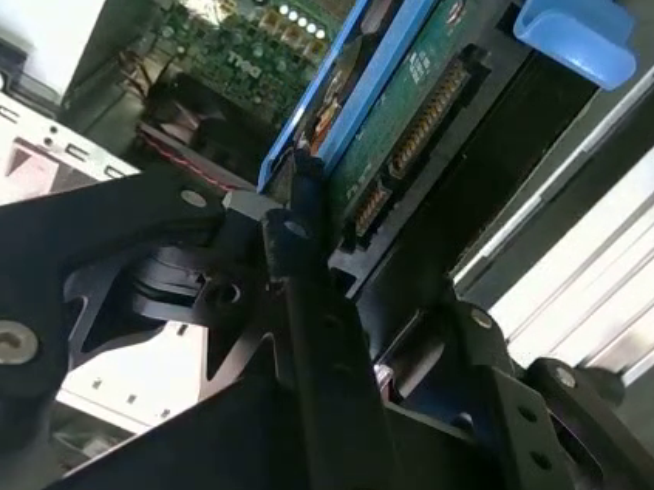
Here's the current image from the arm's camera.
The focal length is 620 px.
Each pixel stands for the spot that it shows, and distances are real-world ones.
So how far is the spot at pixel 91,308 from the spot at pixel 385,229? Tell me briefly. My estimate is 0.060 m.
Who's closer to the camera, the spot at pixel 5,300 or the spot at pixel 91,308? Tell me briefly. The spot at pixel 5,300 is nearer.
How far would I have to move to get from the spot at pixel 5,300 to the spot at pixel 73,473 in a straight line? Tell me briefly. The distance is about 0.023 m.
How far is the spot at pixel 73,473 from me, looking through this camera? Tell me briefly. Around 0.061 m.
